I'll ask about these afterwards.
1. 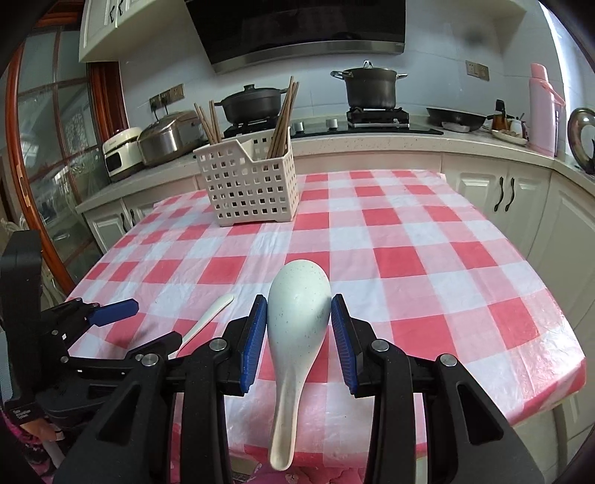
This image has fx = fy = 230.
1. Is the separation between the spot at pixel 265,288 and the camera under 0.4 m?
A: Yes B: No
A
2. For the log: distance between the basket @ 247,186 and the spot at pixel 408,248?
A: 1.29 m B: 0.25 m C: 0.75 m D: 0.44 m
B
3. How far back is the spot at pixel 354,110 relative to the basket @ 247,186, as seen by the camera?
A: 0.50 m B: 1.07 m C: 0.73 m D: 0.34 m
D
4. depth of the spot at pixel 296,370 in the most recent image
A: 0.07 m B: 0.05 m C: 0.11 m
C
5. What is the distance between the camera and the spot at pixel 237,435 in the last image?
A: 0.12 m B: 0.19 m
A
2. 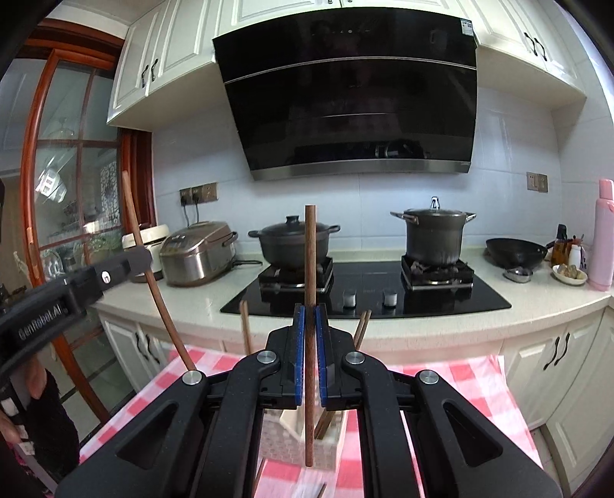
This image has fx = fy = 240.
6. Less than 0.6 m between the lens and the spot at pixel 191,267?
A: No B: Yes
A
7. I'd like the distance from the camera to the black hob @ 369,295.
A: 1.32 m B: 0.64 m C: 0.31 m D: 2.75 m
B
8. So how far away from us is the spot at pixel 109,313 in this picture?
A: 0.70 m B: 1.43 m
A
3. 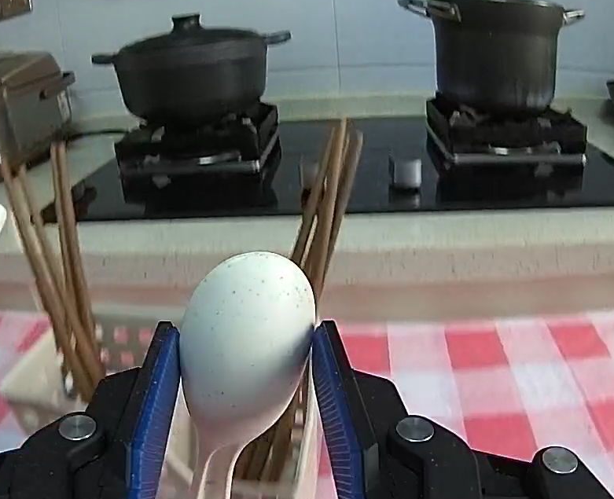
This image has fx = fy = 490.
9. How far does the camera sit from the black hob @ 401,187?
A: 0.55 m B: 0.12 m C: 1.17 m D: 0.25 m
A
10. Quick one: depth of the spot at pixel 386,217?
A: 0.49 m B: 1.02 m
A
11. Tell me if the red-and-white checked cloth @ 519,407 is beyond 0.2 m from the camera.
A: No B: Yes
B
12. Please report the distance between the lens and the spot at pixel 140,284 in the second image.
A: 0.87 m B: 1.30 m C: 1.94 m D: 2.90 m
A
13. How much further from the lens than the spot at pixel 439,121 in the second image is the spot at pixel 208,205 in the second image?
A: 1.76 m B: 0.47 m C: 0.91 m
B
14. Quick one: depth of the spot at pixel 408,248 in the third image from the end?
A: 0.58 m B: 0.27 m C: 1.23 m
B
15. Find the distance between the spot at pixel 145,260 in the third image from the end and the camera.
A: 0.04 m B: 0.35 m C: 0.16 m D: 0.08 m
B
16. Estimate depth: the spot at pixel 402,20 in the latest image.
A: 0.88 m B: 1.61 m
A
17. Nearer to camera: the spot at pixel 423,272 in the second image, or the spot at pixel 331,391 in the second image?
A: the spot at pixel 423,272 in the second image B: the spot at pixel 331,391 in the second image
B
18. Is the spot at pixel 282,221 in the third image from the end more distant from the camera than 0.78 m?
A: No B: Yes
A
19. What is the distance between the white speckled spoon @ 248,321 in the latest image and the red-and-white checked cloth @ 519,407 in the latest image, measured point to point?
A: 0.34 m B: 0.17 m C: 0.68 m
A
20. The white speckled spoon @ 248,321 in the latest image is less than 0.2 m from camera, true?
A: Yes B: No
A
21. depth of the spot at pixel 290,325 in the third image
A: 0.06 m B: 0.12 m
B
